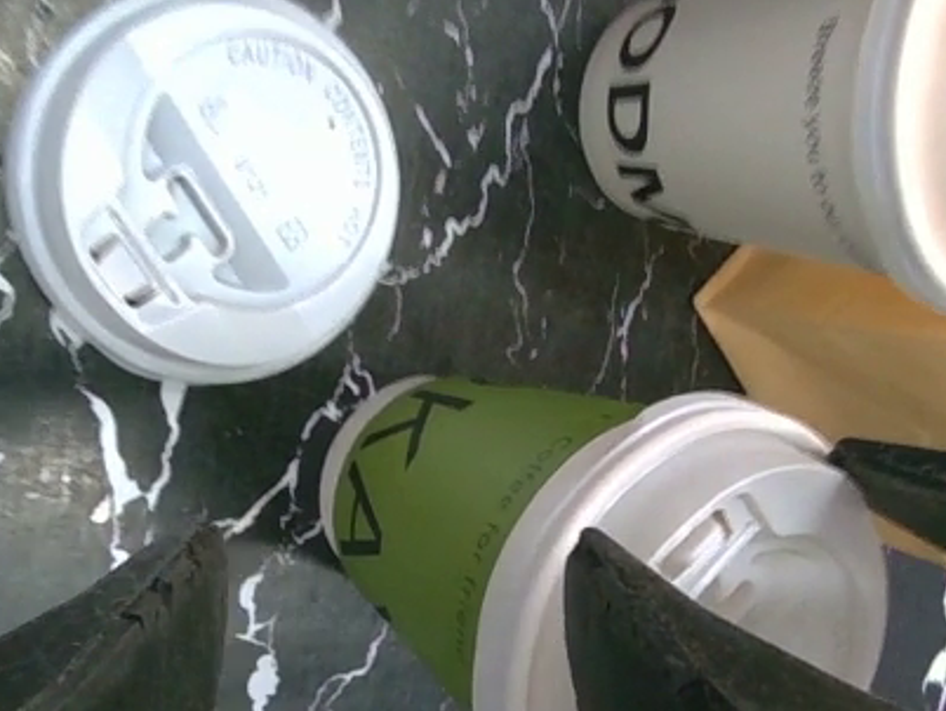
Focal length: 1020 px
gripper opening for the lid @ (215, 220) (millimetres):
85
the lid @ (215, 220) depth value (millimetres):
222
